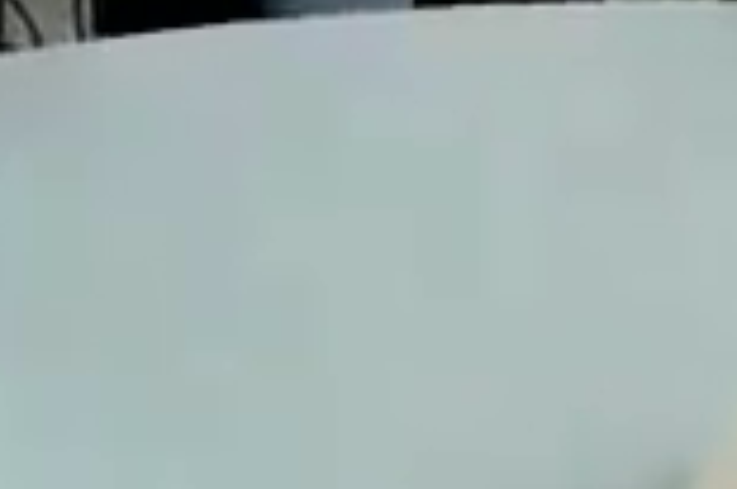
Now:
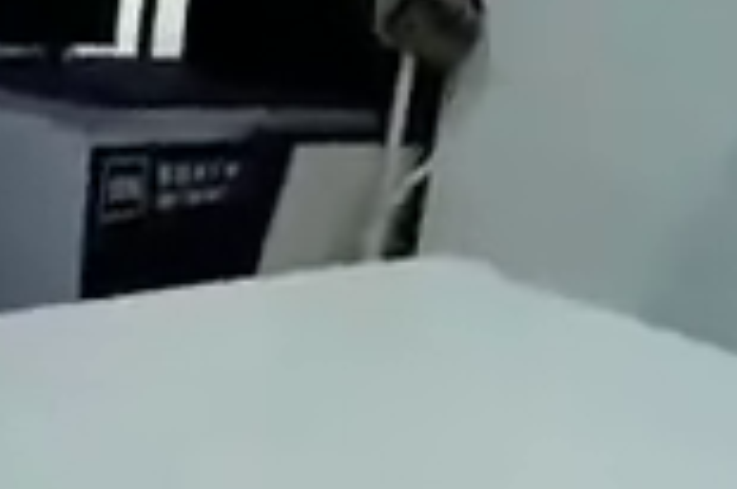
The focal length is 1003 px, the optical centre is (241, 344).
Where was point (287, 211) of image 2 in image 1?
out of view
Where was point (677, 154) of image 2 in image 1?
out of view
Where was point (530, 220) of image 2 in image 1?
out of view
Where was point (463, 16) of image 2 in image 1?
out of view
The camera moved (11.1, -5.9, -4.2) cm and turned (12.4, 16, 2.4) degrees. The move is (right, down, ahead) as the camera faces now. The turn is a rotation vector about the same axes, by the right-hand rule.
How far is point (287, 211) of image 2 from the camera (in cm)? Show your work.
In image 1: out of view, so can't triangulate
Depth: about 244.8 cm
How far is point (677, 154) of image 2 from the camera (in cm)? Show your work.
In image 1: out of view, so can't triangulate
Depth: about 216.7 cm
